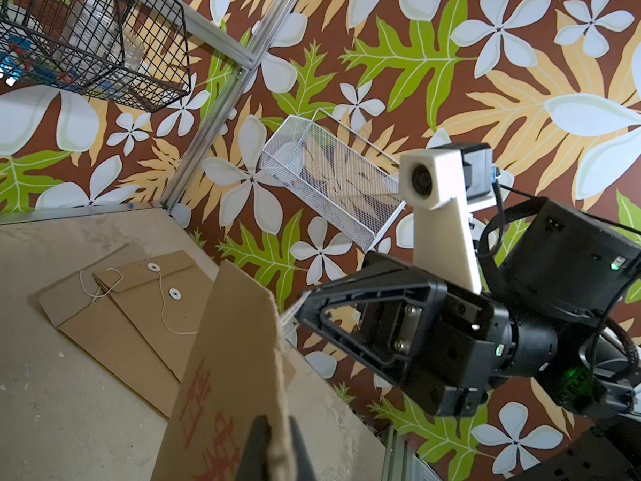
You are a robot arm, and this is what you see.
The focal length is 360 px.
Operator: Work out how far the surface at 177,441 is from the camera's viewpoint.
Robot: 12.1 centimeters.
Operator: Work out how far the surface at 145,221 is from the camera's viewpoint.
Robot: 74.7 centimeters.
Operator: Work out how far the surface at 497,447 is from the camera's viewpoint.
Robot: 76.4 centimeters.
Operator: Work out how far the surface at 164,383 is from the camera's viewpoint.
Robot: 49.1 centimeters.
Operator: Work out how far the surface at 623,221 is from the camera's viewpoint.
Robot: 65.5 centimeters.
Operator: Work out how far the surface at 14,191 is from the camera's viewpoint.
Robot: 52.3 centimeters.
